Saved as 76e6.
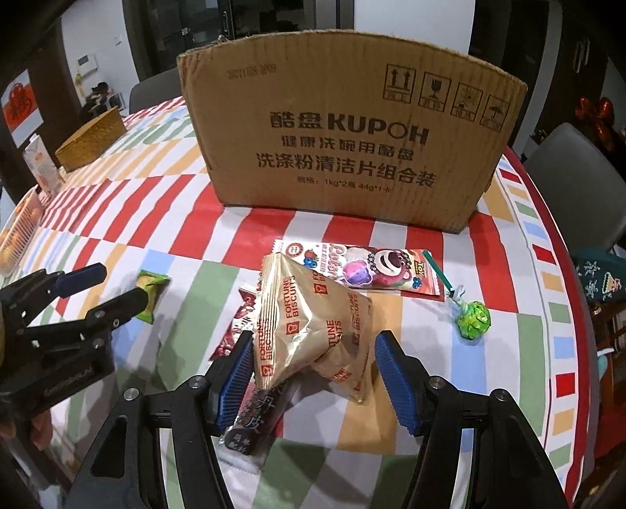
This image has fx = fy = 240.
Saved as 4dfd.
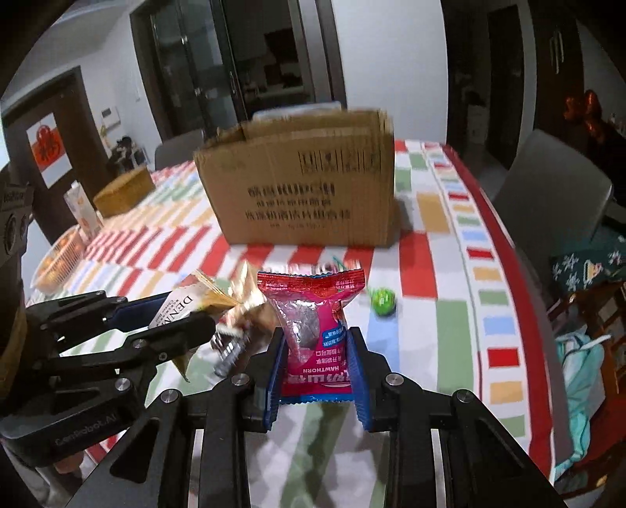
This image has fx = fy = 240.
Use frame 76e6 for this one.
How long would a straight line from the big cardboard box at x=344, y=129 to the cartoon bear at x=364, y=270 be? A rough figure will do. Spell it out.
Ten centimetres.

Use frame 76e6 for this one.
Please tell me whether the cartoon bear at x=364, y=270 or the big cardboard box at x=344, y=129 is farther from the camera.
The cartoon bear.

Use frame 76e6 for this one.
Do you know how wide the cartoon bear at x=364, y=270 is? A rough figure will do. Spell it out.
Two centimetres.

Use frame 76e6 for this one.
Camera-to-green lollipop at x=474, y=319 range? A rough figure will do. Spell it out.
Thirteen centimetres.

